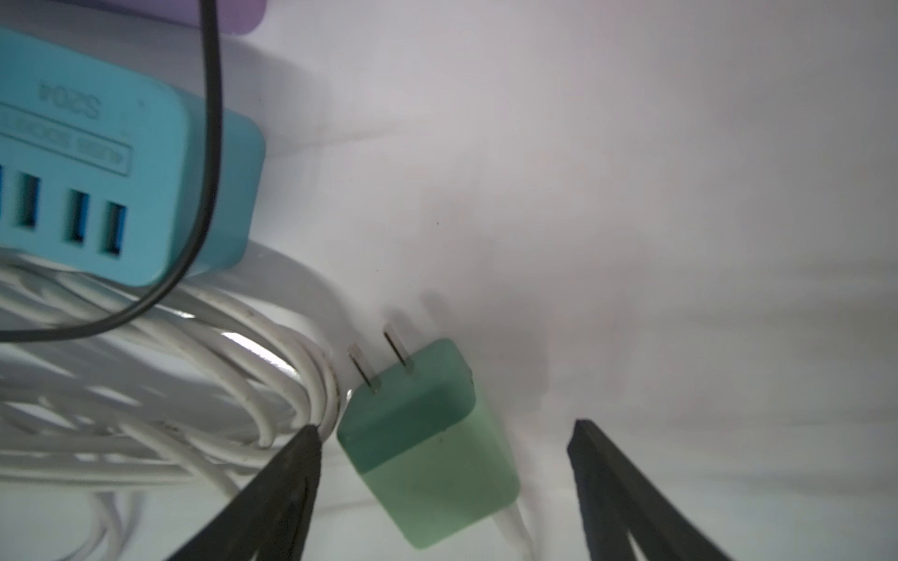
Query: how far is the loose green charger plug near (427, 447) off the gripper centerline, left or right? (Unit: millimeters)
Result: 3 mm to the left
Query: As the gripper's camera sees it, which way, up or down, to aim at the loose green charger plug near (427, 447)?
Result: Up
